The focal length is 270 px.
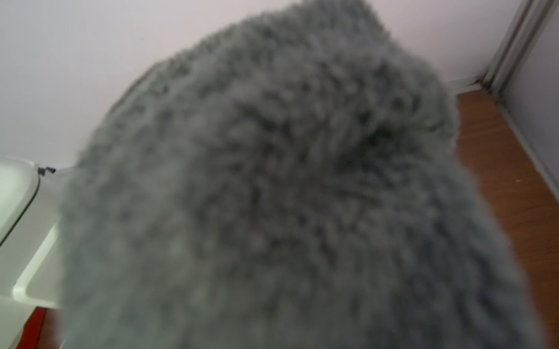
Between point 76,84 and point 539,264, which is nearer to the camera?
point 539,264

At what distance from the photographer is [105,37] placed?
36.7cm

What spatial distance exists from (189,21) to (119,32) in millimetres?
97

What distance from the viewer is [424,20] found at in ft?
1.194

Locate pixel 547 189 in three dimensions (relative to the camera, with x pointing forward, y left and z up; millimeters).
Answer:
(363, -364, -20)

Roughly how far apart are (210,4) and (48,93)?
313mm

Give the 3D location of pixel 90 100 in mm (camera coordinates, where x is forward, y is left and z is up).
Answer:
(453, 315, 114)

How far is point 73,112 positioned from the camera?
1.552ft

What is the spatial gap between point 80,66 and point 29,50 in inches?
2.39

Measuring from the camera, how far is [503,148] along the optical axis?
0.404 m

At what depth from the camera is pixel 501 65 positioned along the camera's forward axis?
1.384 feet

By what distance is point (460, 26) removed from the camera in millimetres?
375

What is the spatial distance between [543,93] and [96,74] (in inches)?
25.82

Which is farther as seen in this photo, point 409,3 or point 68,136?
point 68,136

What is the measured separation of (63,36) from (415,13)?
1.547 feet

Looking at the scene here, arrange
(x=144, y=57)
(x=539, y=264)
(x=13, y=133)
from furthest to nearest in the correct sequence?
(x=13, y=133) → (x=144, y=57) → (x=539, y=264)

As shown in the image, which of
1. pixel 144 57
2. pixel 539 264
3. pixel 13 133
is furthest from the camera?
pixel 13 133

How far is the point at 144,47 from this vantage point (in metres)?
0.380

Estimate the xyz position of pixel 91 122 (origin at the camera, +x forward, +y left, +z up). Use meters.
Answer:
(0.493, 0.340, 0.087)

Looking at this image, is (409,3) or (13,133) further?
(13,133)

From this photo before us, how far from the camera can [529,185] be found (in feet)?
1.213

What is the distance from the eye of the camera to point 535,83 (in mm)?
390

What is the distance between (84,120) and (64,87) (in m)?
0.070
